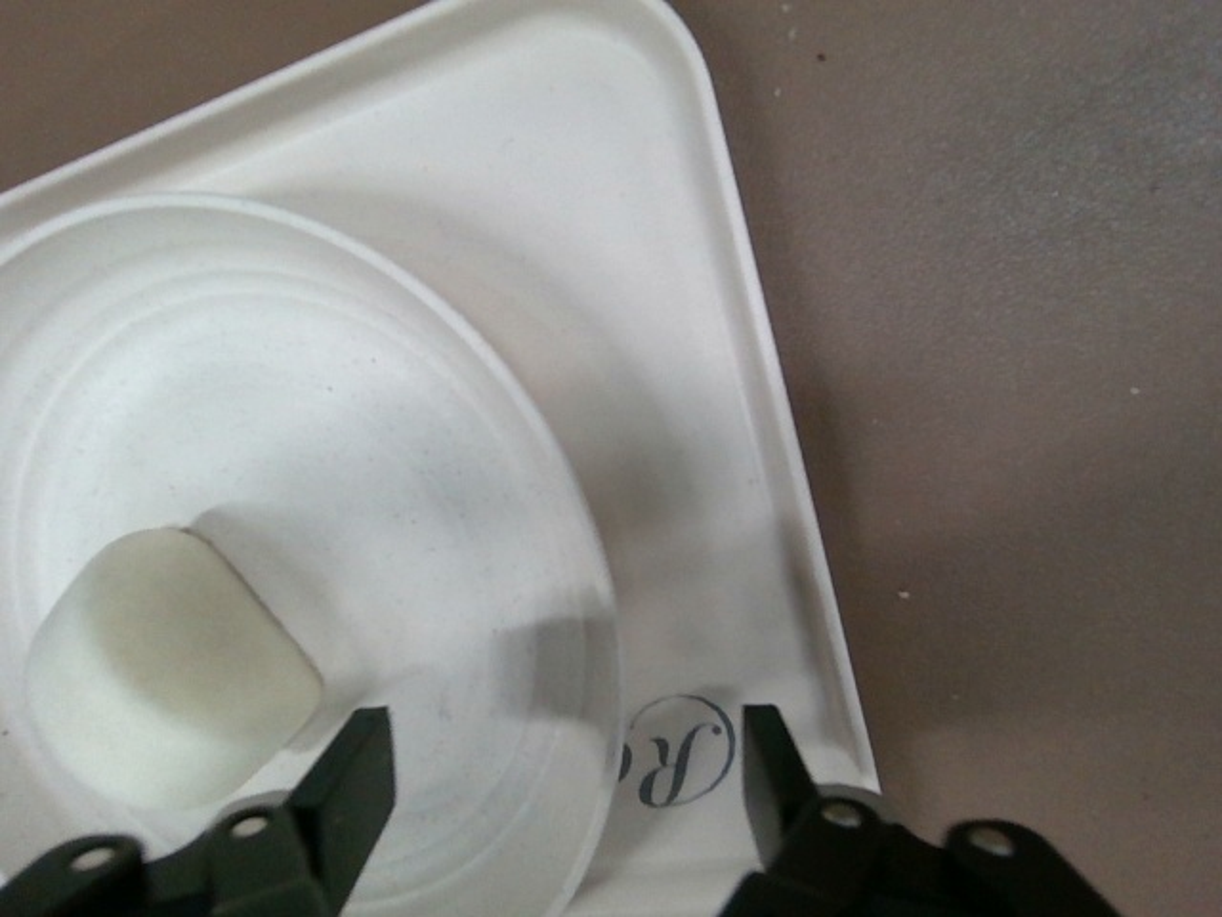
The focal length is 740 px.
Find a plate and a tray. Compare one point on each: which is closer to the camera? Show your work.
Plate: pixel (222, 371), depth ~ 18.4 cm
Tray: pixel (524, 151), depth ~ 15.8 cm
Comparison: 15.8 < 18.4
Closer to the camera: tray
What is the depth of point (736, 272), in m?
0.149
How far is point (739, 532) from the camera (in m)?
0.162
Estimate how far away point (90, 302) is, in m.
0.179
